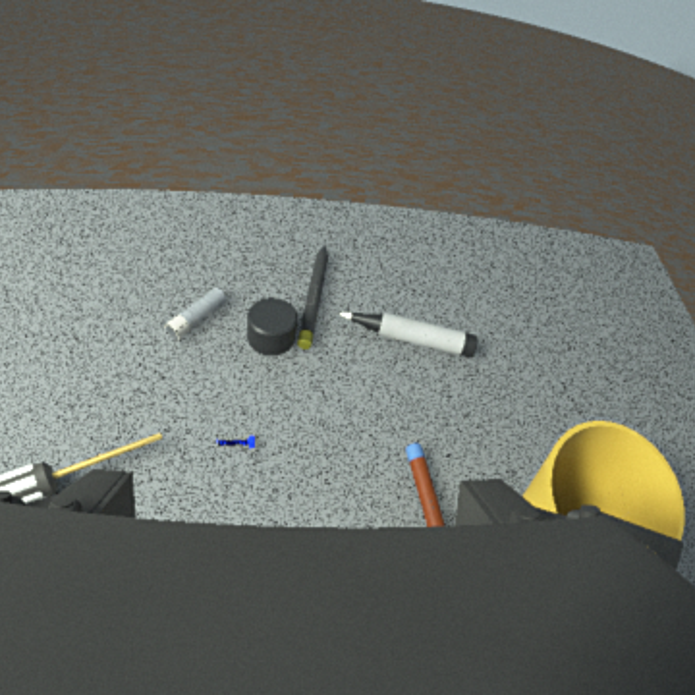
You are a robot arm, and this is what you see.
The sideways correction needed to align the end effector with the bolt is 3.8 cm left.
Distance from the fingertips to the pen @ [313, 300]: 28.9 cm.
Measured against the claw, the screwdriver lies left.
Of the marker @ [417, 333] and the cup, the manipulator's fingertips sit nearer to the cup.
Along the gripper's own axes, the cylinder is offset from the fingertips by 1.9 cm left, 2.3 cm up and 24.4 cm forward.
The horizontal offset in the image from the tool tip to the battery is 7.5 cm left.
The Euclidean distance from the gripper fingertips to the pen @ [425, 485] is 21.0 cm.
